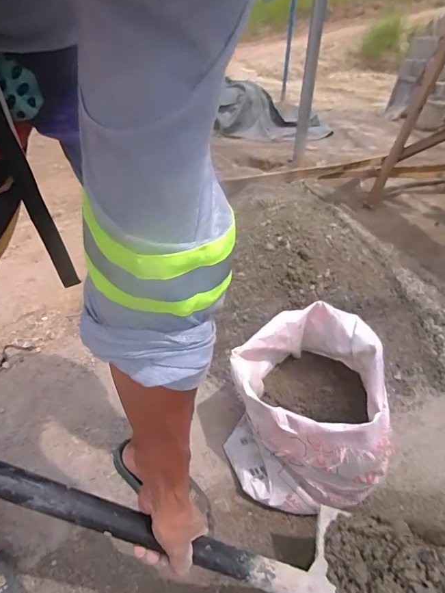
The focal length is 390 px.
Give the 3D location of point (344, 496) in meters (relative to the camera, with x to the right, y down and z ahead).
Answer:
(0.237, 0.395, 0.759)

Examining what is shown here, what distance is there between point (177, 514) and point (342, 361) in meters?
0.597

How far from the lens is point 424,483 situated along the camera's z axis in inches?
34.30

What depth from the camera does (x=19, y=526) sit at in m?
0.637

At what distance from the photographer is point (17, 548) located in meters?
0.614

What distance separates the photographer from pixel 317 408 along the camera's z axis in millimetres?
800

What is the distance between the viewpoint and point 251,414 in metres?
0.774

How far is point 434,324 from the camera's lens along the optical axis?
1.348m

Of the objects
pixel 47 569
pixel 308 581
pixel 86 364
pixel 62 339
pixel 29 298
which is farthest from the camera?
pixel 29 298

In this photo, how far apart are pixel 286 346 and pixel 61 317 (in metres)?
0.796

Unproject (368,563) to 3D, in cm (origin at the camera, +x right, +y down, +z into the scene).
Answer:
(20.3, 37.6, 54.1)

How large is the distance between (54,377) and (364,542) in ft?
2.563

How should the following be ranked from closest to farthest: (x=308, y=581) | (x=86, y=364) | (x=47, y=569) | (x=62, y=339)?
(x=308, y=581), (x=47, y=569), (x=86, y=364), (x=62, y=339)

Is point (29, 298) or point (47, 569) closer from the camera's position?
point (47, 569)

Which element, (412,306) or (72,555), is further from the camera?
(412,306)

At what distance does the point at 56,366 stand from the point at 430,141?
2523 millimetres

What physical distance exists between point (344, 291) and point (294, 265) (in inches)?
6.66

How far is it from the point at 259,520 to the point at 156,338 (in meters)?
0.653

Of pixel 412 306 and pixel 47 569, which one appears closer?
pixel 47 569

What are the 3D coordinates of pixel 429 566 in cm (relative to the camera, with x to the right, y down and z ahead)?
(27.2, 35.6, 51.1)

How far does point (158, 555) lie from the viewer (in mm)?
440

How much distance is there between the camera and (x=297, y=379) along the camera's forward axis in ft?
2.863

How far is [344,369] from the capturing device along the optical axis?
35.12 inches
